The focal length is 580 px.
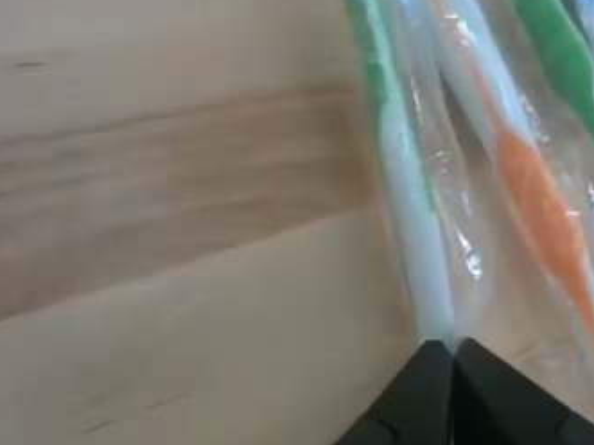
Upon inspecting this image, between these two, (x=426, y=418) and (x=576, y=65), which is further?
(x=576, y=65)

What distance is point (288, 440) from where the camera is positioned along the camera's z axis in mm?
111

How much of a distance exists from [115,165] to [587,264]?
4.17 inches

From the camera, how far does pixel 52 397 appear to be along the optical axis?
0.336 ft

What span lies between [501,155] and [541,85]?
0.028m

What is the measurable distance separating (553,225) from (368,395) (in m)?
0.059

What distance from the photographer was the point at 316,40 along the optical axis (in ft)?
0.426

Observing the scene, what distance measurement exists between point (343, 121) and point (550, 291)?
0.210 feet

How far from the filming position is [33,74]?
11.3cm

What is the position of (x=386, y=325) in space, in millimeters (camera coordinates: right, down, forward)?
(19, 22, 121)

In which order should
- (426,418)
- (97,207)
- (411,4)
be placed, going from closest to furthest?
1. (426,418)
2. (97,207)
3. (411,4)

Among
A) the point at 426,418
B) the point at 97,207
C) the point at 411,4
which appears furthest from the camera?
the point at 411,4

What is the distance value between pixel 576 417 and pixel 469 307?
0.199ft

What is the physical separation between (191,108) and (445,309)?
0.065 m

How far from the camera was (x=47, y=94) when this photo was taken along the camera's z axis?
4.44 inches

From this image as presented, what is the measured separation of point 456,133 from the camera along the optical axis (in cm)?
13.4

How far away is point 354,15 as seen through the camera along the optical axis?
0.128 metres

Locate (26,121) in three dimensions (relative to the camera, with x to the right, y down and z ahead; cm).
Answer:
(-4.6, -1.7, 11.1)

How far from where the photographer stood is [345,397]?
0.378 ft

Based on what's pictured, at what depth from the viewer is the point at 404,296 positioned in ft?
0.405

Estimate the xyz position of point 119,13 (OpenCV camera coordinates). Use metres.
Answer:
(-0.033, -0.039, 0.119)

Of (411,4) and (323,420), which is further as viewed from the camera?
(411,4)

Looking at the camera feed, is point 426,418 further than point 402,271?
No
